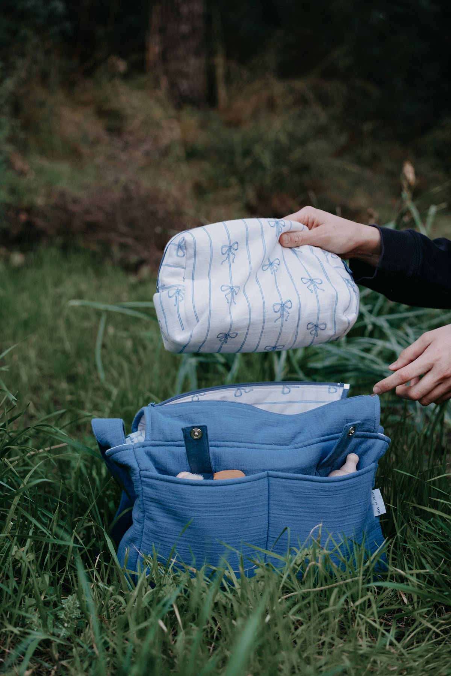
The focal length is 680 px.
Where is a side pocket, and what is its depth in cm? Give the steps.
Pixel: (205, 519)
Endpoints: (133, 515), (267, 519)
Size in the image = √((267 - 133)² + (519 - 515)²) = 134 px
Actual size ≈ 16.0 cm
Depth = focal length × actual size / size in the image = 680 × 16.0 / 134 = 81.2 cm
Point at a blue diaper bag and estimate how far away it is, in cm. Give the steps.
Pixel: (267, 461)
Endpoints: (123, 487), (385, 451)
Size in the image = √((385 - 123)² + (487 - 451)²) = 264 px
Actual size ≈ 32.3 cm
Depth = focal length × actual size / size in the image = 680 × 32.3 / 264 = 83.2 cm
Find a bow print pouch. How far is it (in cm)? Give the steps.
Pixel: (251, 289)
Endpoints: (158, 285), (358, 295)
Size in the image = √((358 - 158)² + (295 - 285)²) = 200 px
Actual size ≈ 25.6 cm
Depth = focal length × actual size / size in the image = 680 × 25.6 / 200 = 87.0 cm
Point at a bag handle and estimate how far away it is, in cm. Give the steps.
Pixel: (105, 442)
Endpoints: (107, 418), (120, 539)
Size in the image = √((120 - 107)² + (539 - 418)²) = 122 px
Actual size ≈ 15.5 cm
Depth = focal length × actual size / size in the image = 680 × 15.5 / 122 = 86.4 cm
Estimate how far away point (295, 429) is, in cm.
85.3
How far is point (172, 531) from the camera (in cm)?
81.0
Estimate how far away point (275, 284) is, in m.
0.872
